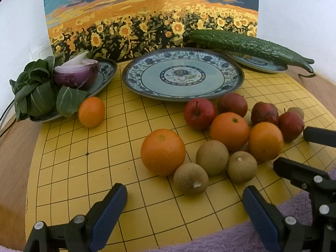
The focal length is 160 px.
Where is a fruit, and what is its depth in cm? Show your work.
Position in the image: (217, 137)
Edges: (214, 119), (246, 142)
Size in pixels = √((246 - 214)² + (142 - 119)²) = 39 px
True size ≈ 3.4 cm
Distance = focal length × true size / size in pixels = 160 × 3.4 / 39 = 13.9 cm
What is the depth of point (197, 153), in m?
0.12
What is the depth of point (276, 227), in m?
0.06
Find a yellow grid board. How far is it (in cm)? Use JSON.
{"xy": [87, 174], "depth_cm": 12.6}
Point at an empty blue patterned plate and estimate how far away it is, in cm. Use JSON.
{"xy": [183, 76], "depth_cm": 21.9}
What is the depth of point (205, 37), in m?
0.25
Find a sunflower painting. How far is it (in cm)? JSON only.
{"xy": [152, 18], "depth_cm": 24.3}
